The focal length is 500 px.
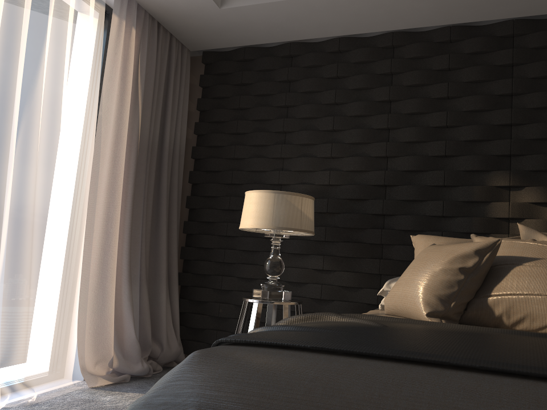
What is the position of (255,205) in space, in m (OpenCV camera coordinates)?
(-0.10, 0.00, 2.96)

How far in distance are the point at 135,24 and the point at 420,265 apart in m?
2.56

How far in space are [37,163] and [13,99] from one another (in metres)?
0.37

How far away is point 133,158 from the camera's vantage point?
3.45 metres

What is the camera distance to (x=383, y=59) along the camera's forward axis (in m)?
3.48

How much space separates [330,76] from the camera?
3628 millimetres

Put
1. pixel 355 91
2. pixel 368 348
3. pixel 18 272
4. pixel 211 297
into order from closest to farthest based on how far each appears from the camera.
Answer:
pixel 368 348, pixel 18 272, pixel 355 91, pixel 211 297

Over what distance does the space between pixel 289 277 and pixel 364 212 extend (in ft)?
2.30

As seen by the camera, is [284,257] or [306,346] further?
[284,257]

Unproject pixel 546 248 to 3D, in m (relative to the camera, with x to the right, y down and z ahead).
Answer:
(1.17, 0.19, 2.04)

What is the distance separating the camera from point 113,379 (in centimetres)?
326

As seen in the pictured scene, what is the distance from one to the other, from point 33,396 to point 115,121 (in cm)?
167

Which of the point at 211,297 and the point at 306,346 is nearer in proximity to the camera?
the point at 306,346

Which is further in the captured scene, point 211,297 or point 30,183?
point 211,297

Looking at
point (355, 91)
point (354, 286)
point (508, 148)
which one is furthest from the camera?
point (355, 91)

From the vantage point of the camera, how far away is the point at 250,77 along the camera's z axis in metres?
3.95

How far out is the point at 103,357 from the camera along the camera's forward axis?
3.28 m

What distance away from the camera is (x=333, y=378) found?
3.96ft

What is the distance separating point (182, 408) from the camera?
1267mm

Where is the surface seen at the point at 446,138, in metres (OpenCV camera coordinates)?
(1.14, -0.44, 3.21)

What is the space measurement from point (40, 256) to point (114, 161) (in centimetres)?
77

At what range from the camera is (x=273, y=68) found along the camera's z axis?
3.86 metres

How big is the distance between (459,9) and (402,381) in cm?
268
